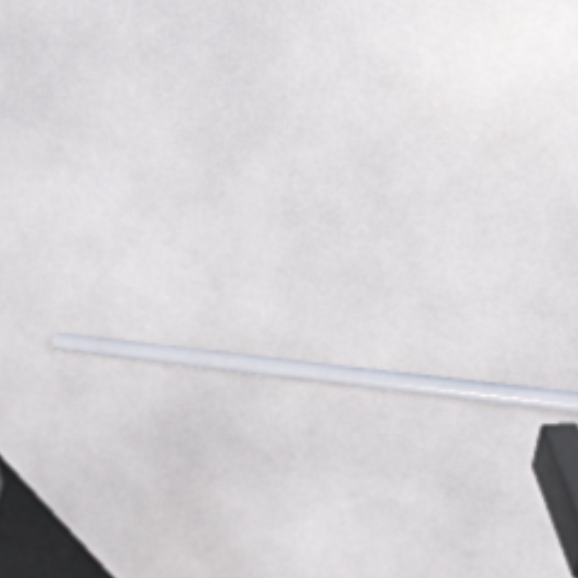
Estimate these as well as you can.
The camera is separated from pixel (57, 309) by 27.0 centimetres.
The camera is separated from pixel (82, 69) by 23.1 centimetres.
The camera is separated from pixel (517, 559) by 26.9 centimetres.
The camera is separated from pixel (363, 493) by 27.2 centimetres.
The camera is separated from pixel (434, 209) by 22.5 centimetres.
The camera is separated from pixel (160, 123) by 23.3 centimetres.
